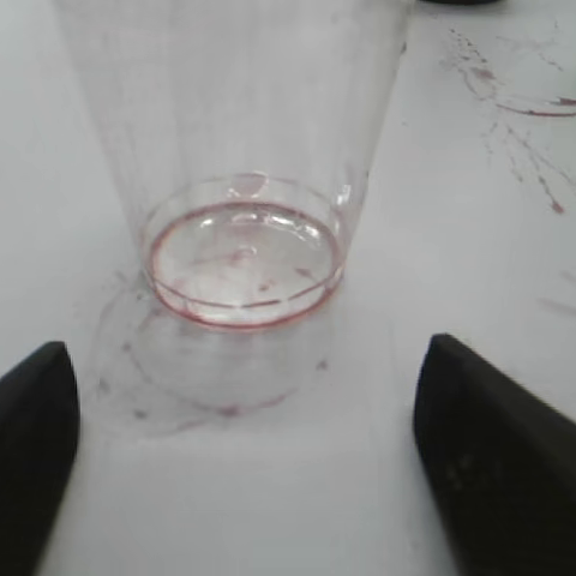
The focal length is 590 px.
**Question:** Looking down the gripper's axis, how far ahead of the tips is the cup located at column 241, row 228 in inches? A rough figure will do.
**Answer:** 2 inches.

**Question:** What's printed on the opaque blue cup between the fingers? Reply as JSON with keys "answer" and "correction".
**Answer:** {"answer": null, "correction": "The cup isn't opaque blue, it's clear and see-through."}

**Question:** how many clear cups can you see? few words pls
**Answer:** Just one

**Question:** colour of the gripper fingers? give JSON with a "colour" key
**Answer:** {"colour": "black"}

